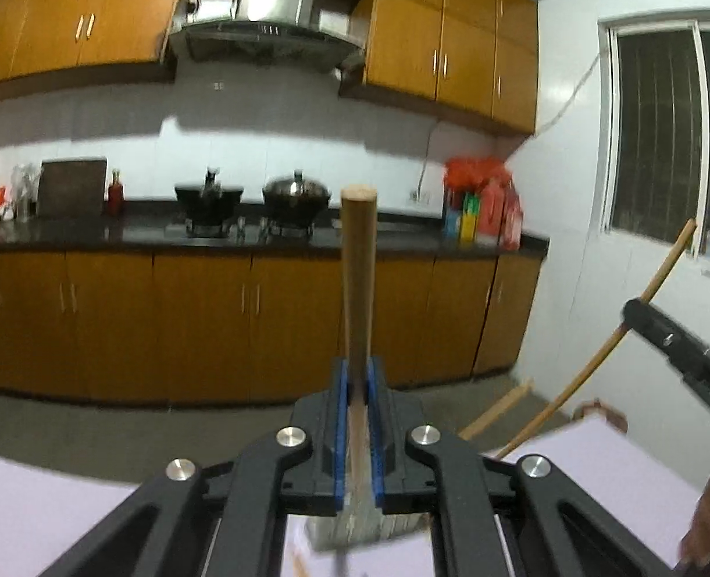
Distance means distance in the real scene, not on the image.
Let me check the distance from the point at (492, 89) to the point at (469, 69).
0.6 ft
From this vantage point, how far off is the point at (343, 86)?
5.4 ft
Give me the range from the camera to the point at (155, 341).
4.1 ft
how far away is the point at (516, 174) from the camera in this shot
6.6 ft
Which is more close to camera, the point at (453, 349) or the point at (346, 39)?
the point at (346, 39)
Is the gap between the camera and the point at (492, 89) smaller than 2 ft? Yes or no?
no
